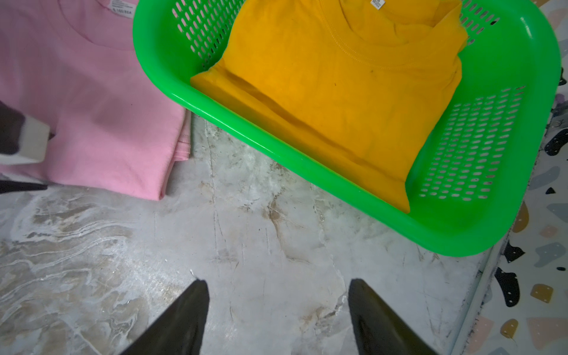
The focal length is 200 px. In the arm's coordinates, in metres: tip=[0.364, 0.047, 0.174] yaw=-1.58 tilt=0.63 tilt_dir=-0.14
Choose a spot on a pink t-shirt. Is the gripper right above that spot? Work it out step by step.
Pink t-shirt: at (74, 79)
Spot straight below the gripper: (269, 241)
Offset right in the picture ≈ -0.253 m
Offset up in the picture ≈ 0.190 m
Picture right, in the arm's axes = (cos(yaw), sin(yaw)) = (cos(-1.58), sin(-1.58)) = (-0.009, -1.000)
Picture up, in the arm's axes = (-sin(yaw), cos(yaw)) = (1.000, -0.009)
Move = offset right * picture right + offset up * picture up = -0.253 * (-0.009, -1.000) + 0.190 * (1.000, -0.009) = (0.192, 0.251) m
Goal = tip + move = (0.364, 0.047) + (0.192, 0.251) = (0.556, 0.298) m
Length of the move = sqrt(0.192^2 + 0.251^2) = 0.316 m
Lined up (within 0.02 m)? 0.316 >= 0.02, so no
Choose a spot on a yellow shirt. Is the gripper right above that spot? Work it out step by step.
Yellow shirt: at (342, 74)
Spot straight below the gripper: (269, 241)
Offset right in the picture ≈ 0.079 m
Offset up in the picture ≈ 0.182 m
Picture right, in the arm's axes = (cos(yaw), sin(yaw)) = (cos(-1.58), sin(-1.58)) = (-0.009, -1.000)
Picture up, in the arm's axes = (-sin(yaw), cos(yaw)) = (1.000, -0.009)
Move = offset right * picture right + offset up * picture up = 0.079 * (-0.009, -1.000) + 0.182 * (1.000, -0.009) = (0.181, -0.081) m
Goal = tip + move = (0.364, 0.047) + (0.181, -0.081) = (0.545, -0.034) m
Length of the move = sqrt(0.181^2 + (-0.081)^2) = 0.198 m
Lined up (within 0.02 m)? 0.198 >= 0.02, so no
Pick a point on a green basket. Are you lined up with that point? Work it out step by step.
Green basket: at (472, 168)
Spot straight below the gripper: (269, 241)
Offset right in the picture ≈ 0.216 m
Offset up in the picture ≈ 0.079 m
Picture right, in the arm's axes = (cos(yaw), sin(yaw)) = (cos(-1.58), sin(-1.58)) = (-0.009, -1.000)
Picture up, in the arm's axes = (-sin(yaw), cos(yaw)) = (1.000, -0.009)
Move = offset right * picture right + offset up * picture up = 0.216 * (-0.009, -1.000) + 0.079 * (1.000, -0.009) = (0.077, -0.217) m
Goal = tip + move = (0.364, 0.047) + (0.077, -0.217) = (0.441, -0.170) m
Length of the move = sqrt(0.077^2 + (-0.217)^2) = 0.230 m
Lined up (within 0.02 m)? 0.230 >= 0.02, so no
